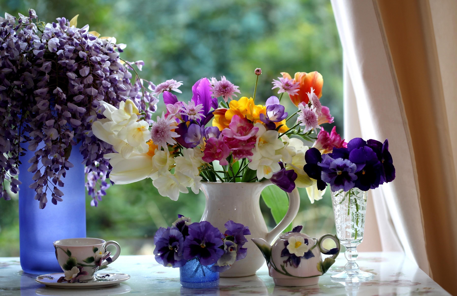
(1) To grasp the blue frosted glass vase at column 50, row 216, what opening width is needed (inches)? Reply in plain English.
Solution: The width across the blue frosted glass vase at column 50, row 216 works out to 4.2 inches.
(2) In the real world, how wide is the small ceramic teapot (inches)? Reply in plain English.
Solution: Edge to edge, the small ceramic teapot spans 3.9 inches.
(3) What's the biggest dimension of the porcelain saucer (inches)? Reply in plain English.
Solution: Along its longest axis, the porcelain saucer measures 5.1 inches.
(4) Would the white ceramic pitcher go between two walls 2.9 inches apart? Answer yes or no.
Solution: No
